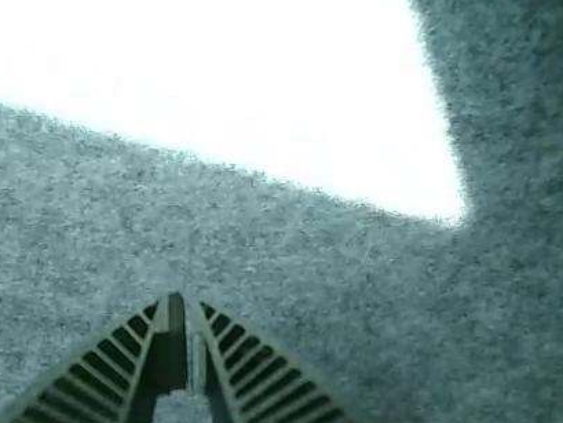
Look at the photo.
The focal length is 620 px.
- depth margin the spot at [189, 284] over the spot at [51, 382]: 10.1 centimeters
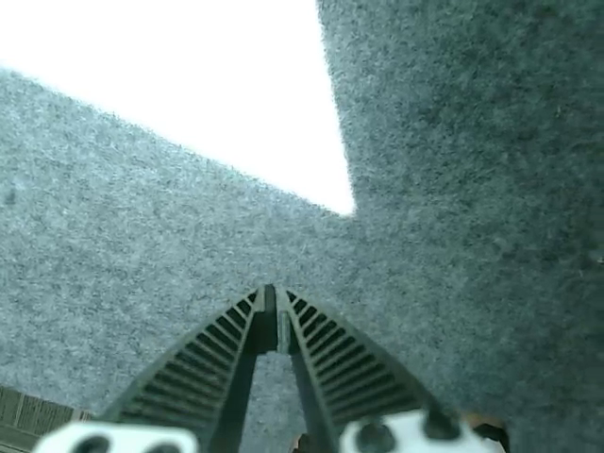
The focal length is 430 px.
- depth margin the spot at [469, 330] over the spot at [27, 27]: 4.8 centimeters
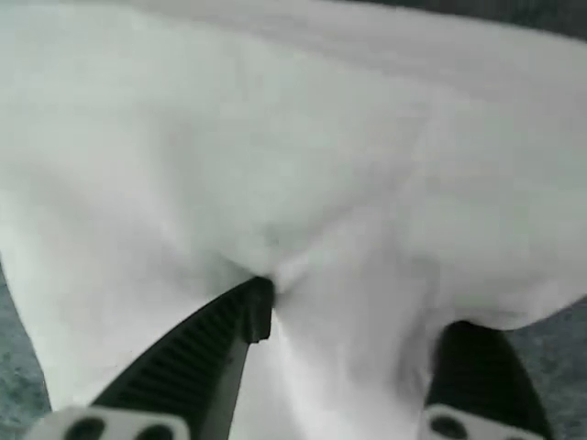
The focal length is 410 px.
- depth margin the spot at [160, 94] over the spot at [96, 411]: 5.2 centimeters
